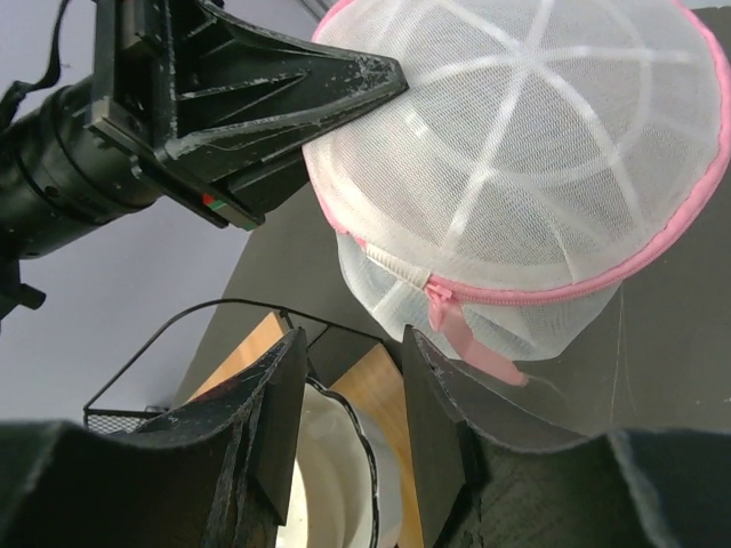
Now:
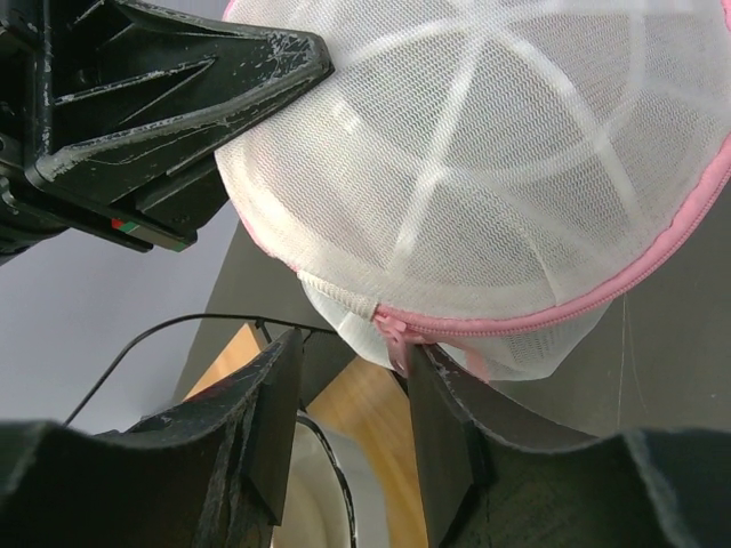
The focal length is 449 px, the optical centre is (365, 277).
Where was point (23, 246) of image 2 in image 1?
[112, 217]
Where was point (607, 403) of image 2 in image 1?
[600, 405]
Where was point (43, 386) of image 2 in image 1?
[62, 365]
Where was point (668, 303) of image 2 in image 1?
[661, 315]
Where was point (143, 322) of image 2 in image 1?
[159, 311]
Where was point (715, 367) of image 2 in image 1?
[700, 375]
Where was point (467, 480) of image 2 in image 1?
on the gripper
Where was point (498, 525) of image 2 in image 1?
on the gripper
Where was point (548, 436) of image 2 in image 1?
on the gripper
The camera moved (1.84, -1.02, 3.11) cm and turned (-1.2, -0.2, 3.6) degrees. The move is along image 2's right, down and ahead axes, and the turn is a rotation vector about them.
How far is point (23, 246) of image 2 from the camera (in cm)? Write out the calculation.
In image 1: (112, 217)
Lens distortion: small
Corrected for the turn = (112, 217) rotated by (1.2, 0.2, -3.6) degrees = (110, 224)
Disparity in x = 110 − 23 = 87 px
Pixels from centre = 110 − 365 = -255 px
Depth = (focal length × move right − pixels from centre × move ahead) ÷ disparity = (449 × 1.84 − (-255) × 3.11) ÷ 87 = (826.16 − (-793.05)) ÷ 87 = 1619.21 ÷ 87 = 18.6 cm
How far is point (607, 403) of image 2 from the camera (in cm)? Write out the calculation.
In image 1: (600, 405)
Lens distortion: small
Corrected for the turn = (600, 405) rotated by (1.2, 0.2, -3.6) degrees = (608, 380)
Disparity in y = 380 − 403 = -23 px
Pixels from centre = 380 − 277 = 103 px
Depth = (focal length × move down − pixels from centre × move ahead) ÷ disparity = (449 × (-1.02) − 103 × 3.11) ÷ (-23) = (-457.98 − 320.33) ÷ (-23) = -778.31 ÷ (-23) = 33.8 cm
